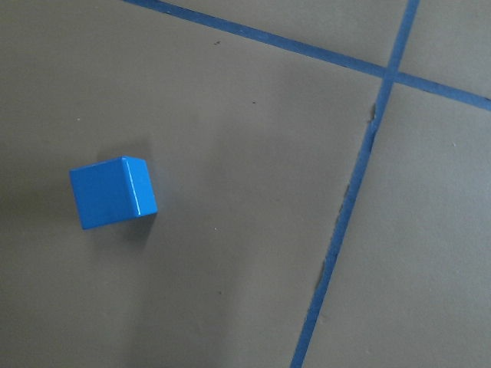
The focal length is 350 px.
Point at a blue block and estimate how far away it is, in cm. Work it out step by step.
Pixel: (112, 192)
Opposite edges: (74, 200), (151, 182)
Size in the image = √((151 - 74)² + (200 - 182)²) = 79 px
Physical size ≈ 6.4 cm
Depth = focal length · physical size / size in the image = 350 · 6.4 / 79 = 28.4 cm
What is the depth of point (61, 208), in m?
0.336
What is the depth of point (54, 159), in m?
0.337
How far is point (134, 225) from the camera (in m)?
0.333
